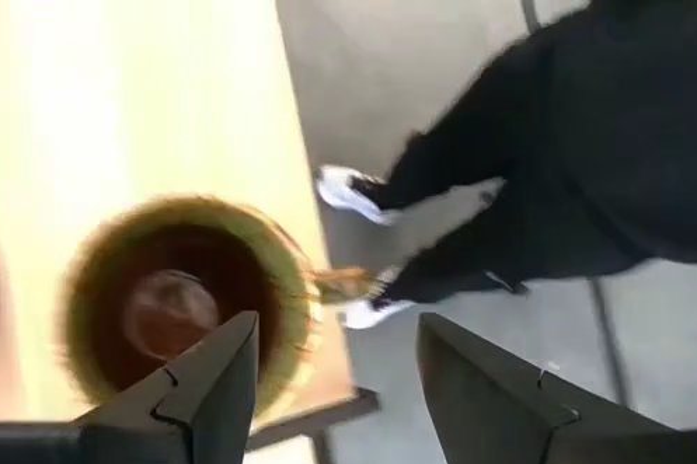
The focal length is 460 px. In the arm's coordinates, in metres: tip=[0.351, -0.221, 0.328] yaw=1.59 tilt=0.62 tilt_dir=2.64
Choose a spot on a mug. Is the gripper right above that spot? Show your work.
Mug: at (187, 311)
Spot straight below the gripper: (194, 336)
Gap right in the picture ≈ -0.023 m
Gap up in the picture ≈ 0.015 m
Picture right, in the arm's axes = (cos(yaw), sin(yaw)) = (cos(1.59), sin(1.59)) = (-0.019, 1.000)
Picture up, in the arm's axes = (-sin(yaw), cos(yaw)) = (-1.000, -0.019)
Move = gap right * picture right + gap up * picture up = -0.023 * (-0.019, 1.000) + 0.015 * (-1.000, -0.019) = (-0.015, -0.023) m
Goal = tip + move = (0.351, -0.221) + (-0.015, -0.023) = (0.336, -0.244) m
Distance to move = sqrt((-0.015)^2 + (-0.023)^2) = 0.027 m
Lined up (within 0.02 m)? 0.027 >= 0.02, so no
